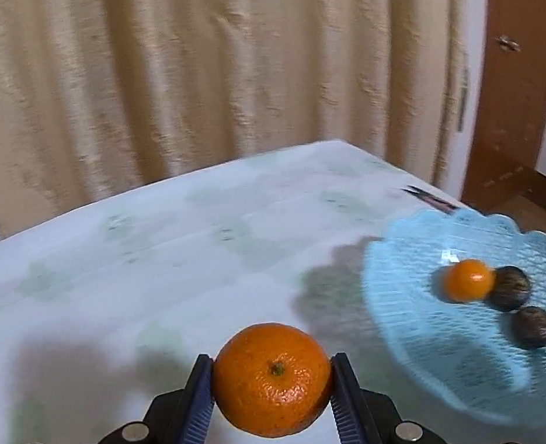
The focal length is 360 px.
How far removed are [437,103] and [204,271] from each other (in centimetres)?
84.8

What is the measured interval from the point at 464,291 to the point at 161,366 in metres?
0.245

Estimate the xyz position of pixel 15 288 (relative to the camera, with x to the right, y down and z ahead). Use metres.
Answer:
(-0.287, 0.064, 0.320)

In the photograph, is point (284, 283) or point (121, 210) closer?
point (284, 283)

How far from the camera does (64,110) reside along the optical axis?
487 mm

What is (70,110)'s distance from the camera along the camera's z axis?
484 mm

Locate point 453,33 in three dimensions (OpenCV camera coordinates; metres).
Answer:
(0.478, -0.527, 0.788)

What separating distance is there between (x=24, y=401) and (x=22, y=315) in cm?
10.8

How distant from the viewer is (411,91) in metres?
0.847

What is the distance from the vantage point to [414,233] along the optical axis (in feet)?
0.954

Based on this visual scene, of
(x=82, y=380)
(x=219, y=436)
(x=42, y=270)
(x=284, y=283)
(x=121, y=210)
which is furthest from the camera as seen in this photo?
(x=121, y=210)

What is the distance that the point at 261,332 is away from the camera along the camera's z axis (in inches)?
4.24

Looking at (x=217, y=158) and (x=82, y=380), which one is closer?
(x=82, y=380)

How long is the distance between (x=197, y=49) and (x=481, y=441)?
0.714 m

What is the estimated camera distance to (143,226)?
0.398 metres

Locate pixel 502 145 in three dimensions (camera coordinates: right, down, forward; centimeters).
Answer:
(116.2, -43.3, 154.2)

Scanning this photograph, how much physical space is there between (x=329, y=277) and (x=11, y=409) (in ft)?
0.980

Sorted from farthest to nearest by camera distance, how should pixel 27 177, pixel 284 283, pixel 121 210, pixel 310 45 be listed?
pixel 310 45 → pixel 27 177 → pixel 121 210 → pixel 284 283

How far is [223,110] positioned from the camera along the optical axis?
0.673m

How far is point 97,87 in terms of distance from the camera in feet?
1.925

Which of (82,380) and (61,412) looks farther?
(82,380)

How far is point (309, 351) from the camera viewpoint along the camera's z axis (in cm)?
10.5

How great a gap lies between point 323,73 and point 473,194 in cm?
122.3
